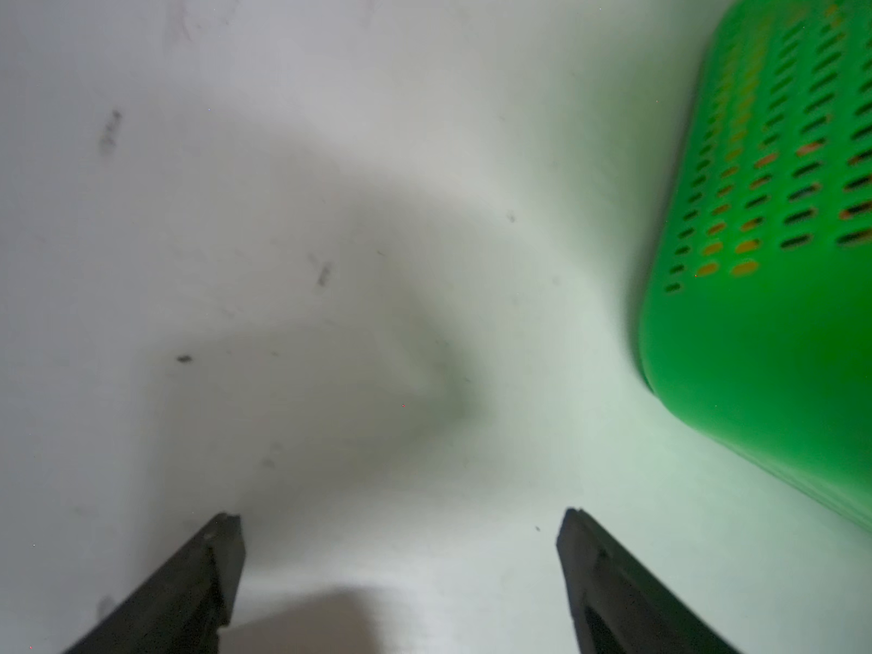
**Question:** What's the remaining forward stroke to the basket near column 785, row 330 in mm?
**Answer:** 21 mm

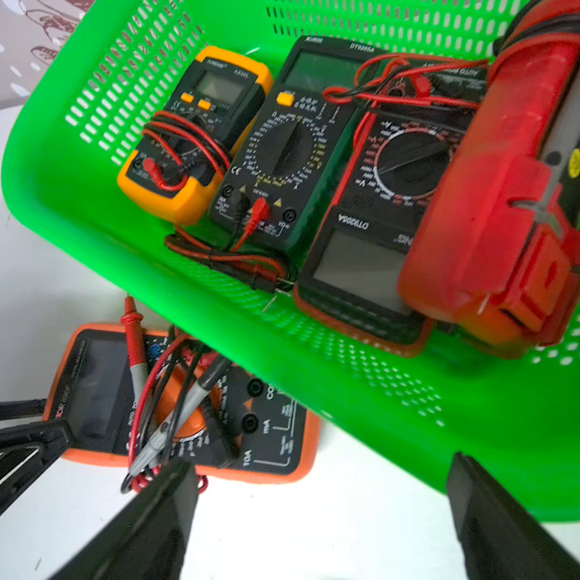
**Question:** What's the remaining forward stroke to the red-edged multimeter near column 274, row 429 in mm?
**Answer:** 69 mm

